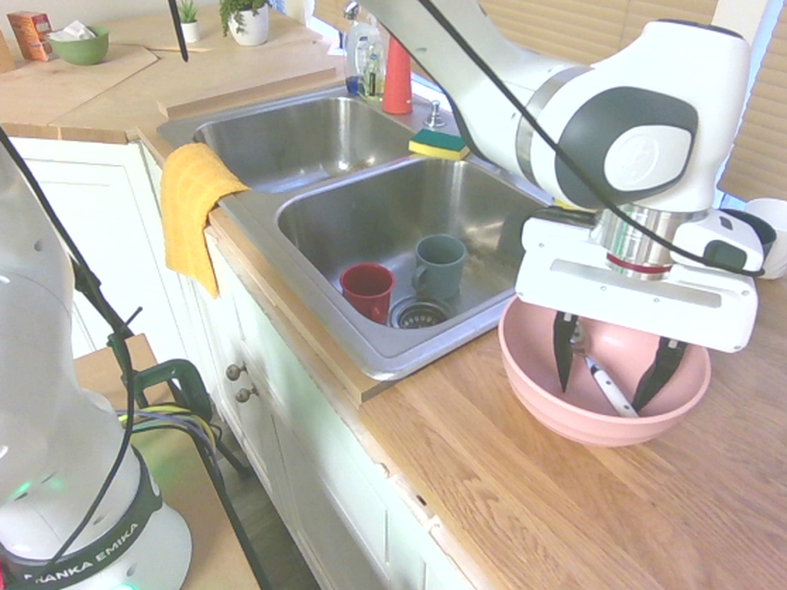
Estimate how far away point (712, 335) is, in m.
0.47
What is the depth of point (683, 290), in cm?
46.7
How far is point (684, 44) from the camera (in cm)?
37.3
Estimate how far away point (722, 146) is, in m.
0.40
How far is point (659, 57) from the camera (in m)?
0.37
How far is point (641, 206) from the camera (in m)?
0.43
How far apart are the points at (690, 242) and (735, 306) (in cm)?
7.5
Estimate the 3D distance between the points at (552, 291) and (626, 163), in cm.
18.0
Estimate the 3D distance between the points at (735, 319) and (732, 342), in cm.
2.1
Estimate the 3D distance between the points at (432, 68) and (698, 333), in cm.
31.4
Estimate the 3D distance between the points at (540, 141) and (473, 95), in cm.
9.2
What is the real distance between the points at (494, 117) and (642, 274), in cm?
18.0
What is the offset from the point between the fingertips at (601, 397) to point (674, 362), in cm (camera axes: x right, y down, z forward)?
4.4, -4.7, -5.9
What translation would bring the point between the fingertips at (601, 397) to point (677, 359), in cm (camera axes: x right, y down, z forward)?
4.5, -5.0, -6.1
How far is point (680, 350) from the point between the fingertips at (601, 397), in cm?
9.9
